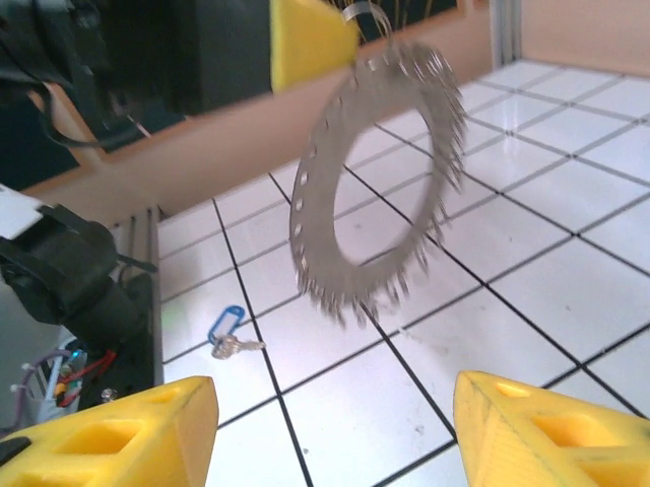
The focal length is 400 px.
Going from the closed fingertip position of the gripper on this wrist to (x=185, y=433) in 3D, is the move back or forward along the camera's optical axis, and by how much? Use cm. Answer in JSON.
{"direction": "back", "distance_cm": 1.7}

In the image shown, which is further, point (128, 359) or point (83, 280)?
point (128, 359)

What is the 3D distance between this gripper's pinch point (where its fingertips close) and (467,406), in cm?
2.9

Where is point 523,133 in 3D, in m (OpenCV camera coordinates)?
(0.263, -0.152, 0.528)

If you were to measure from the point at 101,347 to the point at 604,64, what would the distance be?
31.72 inches

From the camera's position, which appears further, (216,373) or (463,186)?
(463,186)

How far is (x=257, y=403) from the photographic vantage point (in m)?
0.327

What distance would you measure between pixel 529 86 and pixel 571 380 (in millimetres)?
523

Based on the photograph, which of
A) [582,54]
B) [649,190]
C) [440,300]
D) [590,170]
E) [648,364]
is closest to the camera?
[648,364]

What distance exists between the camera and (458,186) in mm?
477

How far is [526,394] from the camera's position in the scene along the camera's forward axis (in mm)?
76

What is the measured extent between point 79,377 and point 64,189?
0.371 metres

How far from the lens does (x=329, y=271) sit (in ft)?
0.597

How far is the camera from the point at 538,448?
59mm

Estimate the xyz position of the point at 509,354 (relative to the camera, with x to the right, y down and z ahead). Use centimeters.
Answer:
(13.7, 7.9, 29.5)

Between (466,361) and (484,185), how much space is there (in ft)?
0.790

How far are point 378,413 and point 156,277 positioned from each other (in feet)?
1.147

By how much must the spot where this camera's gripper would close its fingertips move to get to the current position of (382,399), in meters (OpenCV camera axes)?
(0.041, 0.079, 0.205)

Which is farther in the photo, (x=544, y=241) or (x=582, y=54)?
(x=582, y=54)

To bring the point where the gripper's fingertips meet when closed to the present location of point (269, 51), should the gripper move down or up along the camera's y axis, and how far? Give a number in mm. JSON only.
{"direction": "up", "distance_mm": 109}

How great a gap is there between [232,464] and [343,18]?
0.294 metres

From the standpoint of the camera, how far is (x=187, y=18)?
15.4 centimetres

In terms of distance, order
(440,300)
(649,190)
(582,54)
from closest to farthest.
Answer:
(440,300), (649,190), (582,54)

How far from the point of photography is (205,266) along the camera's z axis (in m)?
0.508

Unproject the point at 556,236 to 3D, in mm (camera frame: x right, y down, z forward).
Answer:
(215, -10, 371)

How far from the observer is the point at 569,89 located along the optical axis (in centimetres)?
58.3

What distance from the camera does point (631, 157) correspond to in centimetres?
42.4
